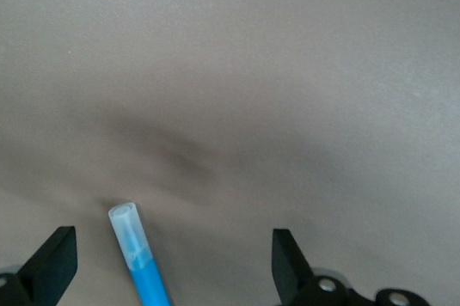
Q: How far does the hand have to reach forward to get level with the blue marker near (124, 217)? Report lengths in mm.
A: 22 millimeters
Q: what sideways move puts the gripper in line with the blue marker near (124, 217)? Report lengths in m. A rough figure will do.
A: left by 0.03 meters
